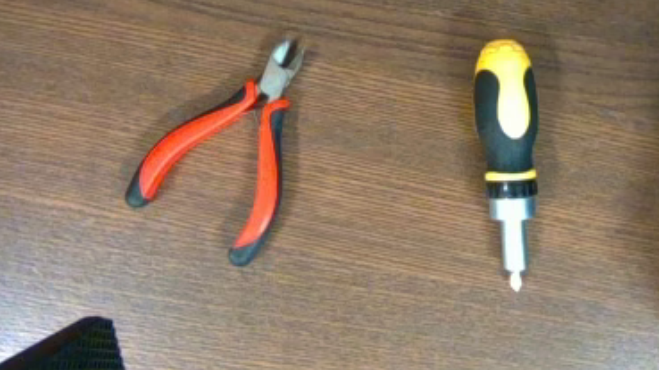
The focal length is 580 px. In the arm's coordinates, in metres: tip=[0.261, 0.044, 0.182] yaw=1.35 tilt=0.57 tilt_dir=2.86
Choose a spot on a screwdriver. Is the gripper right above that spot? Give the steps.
Screwdriver: pixel (506, 79)
Where the gripper would land: (379, 250)
Offset right in the image ≈ 0.057 m
Offset up in the image ≈ 0.080 m
Image right, in the arm's axes = (cos(yaw), sin(yaw)) = (cos(1.35), sin(1.35)) = (0.219, 0.976)
Image up, in the arm's axes = (-sin(yaw), cos(yaw)) = (-0.976, 0.219)
Move = offset right × image right + offset up × image up = 0.057 × (0.219, 0.976) + 0.080 × (-0.976, 0.219) = (-0.066, 0.073) m
Goal = tip + move = (0.261, 0.044) + (-0.066, 0.073) = (0.195, 0.117) m
Distance to move = √((-0.066)² + 0.073²) = 0.098 m
Lined up (within 0.02 m)? 0.098 ≥ 0.02, so no
